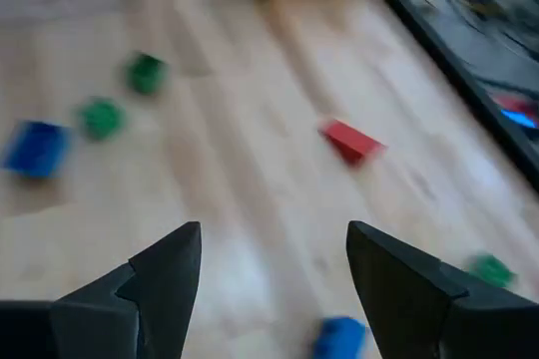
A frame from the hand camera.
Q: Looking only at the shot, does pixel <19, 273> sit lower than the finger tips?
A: yes
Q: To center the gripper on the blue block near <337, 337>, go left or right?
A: right
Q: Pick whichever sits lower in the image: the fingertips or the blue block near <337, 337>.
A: the blue block near <337, 337>
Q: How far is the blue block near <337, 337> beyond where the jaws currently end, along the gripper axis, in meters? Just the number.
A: 0.085
